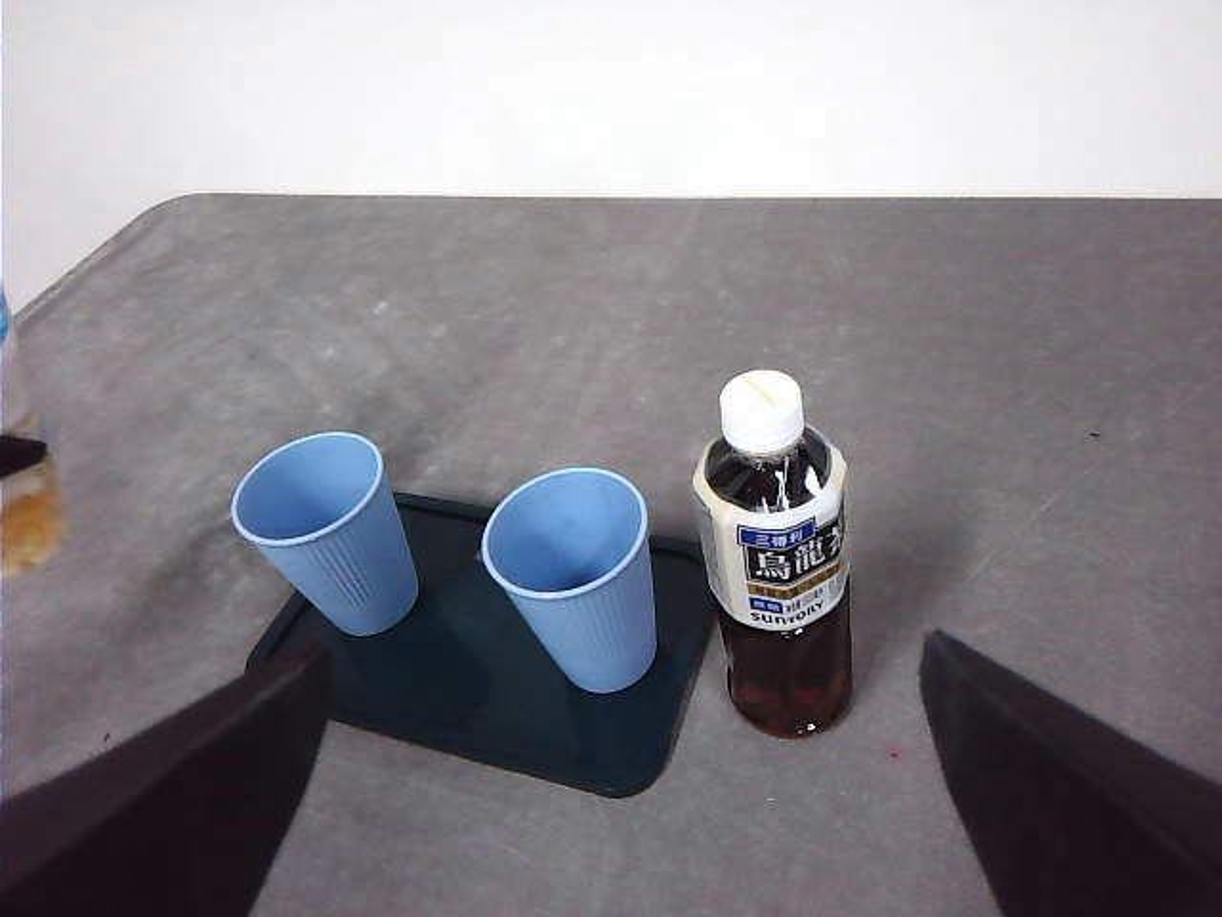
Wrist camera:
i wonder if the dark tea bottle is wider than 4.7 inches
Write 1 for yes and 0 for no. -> 0
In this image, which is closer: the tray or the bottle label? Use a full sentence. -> Between the bottle label and the tray, the nearer to the camera turns out to be the bottle label.
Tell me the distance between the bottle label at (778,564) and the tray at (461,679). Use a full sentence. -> Going straight from the bottle label at (778,564) to the tray at (461,679) covers 9.2 inches.
